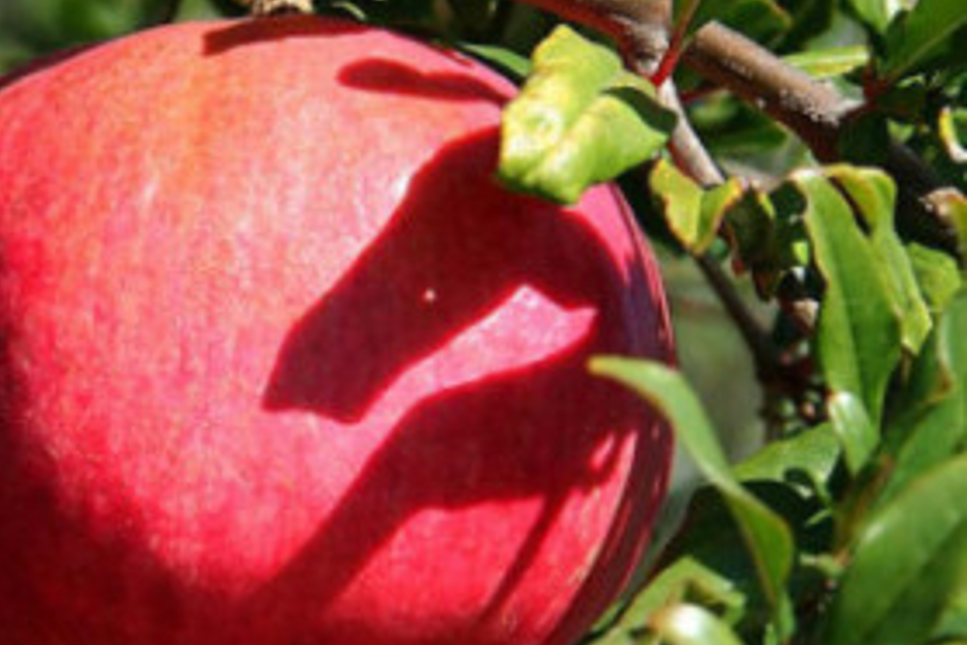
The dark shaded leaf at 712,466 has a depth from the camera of 35.7 cm.
